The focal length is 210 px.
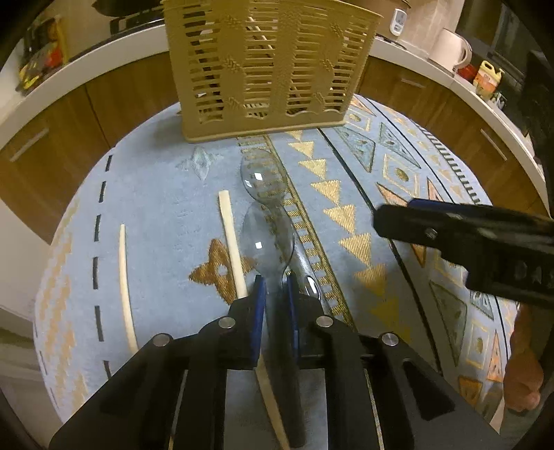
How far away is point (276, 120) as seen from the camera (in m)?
0.192

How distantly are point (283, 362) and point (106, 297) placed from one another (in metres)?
0.130

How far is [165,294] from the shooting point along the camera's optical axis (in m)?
0.120

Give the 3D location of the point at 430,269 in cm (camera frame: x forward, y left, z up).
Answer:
(14.6, -13.1, -3.4)

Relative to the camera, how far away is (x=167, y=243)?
137mm

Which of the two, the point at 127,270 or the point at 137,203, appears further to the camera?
the point at 137,203

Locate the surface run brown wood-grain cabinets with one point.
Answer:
(69, 114)

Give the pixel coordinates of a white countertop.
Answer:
[413,59]

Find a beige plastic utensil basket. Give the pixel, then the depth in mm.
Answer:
(267,69), 139 mm

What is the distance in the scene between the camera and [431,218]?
0.263ft

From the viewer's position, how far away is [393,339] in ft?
0.212

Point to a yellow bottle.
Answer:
(488, 78)

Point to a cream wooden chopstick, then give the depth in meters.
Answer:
(232,246), 0.139 meters

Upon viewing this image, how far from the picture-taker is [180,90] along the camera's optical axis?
136mm

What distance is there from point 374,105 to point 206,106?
25.6 cm

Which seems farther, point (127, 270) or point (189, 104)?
point (189, 104)

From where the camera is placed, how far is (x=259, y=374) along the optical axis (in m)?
0.104

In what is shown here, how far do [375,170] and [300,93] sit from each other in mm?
105

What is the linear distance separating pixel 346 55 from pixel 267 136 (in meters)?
0.115

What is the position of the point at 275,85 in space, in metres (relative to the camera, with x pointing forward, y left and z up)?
(0.155, 0.001, 0.126)

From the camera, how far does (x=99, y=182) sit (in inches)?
6.14

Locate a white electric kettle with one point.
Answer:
(450, 48)

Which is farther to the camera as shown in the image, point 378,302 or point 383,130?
point 383,130
